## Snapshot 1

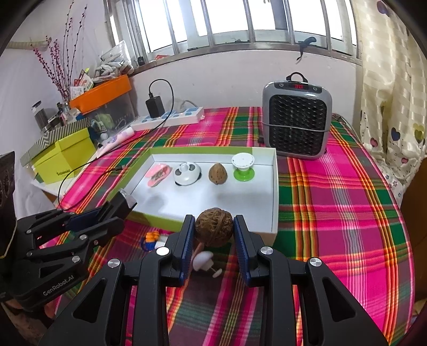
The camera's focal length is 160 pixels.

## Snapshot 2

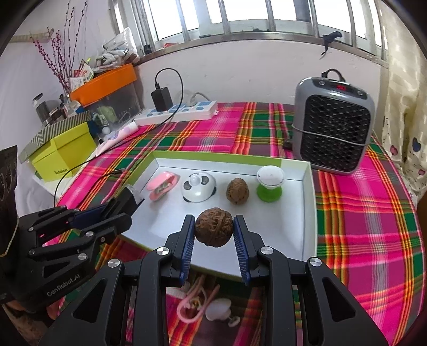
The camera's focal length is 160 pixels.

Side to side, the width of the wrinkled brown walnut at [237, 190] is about 0.026 m.
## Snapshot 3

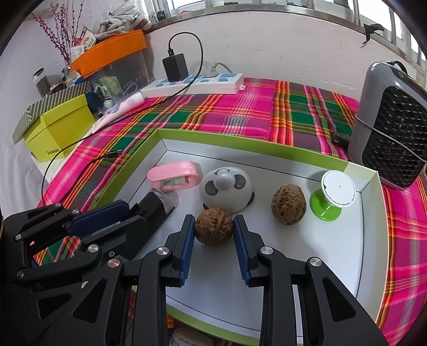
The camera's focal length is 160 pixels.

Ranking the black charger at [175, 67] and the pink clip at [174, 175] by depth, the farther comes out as the black charger.
